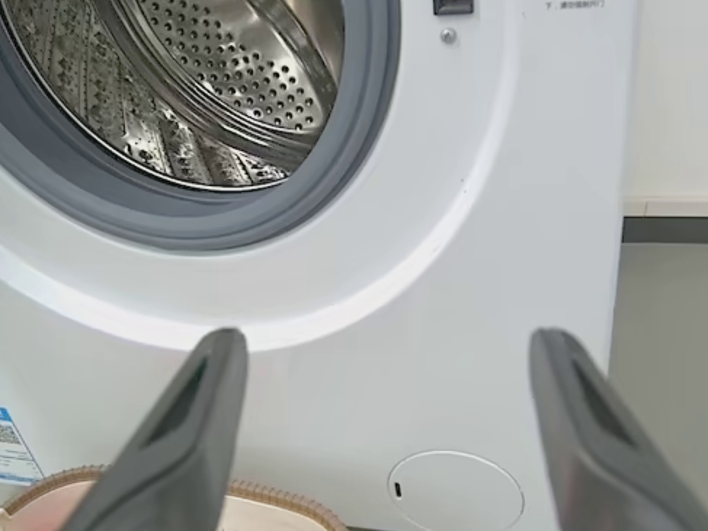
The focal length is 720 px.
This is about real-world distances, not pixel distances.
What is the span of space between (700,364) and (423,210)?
0.530 metres

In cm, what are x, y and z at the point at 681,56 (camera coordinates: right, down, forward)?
(42.2, -27.1, 93.5)

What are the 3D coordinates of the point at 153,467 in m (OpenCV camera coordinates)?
(-0.024, 0.024, 0.085)

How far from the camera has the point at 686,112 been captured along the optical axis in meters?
0.967

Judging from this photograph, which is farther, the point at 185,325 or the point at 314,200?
the point at 185,325

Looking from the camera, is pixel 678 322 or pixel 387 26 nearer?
pixel 387 26

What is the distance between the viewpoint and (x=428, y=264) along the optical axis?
474 mm

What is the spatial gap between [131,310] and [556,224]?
1.128 ft

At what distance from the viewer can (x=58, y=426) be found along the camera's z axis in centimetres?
67.4

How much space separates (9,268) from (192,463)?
0.566m

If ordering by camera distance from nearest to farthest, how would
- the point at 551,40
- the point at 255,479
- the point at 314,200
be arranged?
the point at 551,40 < the point at 314,200 < the point at 255,479

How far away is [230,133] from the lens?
838 millimetres

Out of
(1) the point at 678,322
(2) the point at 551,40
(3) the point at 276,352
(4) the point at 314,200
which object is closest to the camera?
(2) the point at 551,40

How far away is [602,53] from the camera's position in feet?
1.240

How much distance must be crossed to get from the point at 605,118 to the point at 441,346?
0.194m

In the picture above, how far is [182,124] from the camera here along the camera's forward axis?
79.4 cm

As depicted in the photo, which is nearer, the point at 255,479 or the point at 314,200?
the point at 314,200

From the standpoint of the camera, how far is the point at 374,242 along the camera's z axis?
0.496 m

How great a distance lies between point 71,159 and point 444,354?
32.6cm

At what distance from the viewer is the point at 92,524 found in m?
0.078

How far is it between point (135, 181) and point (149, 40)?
33.9 centimetres

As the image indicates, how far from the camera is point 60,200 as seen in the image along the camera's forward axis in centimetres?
55.4

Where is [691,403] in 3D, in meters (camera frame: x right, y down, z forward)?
(0.372, 0.153, 0.778)
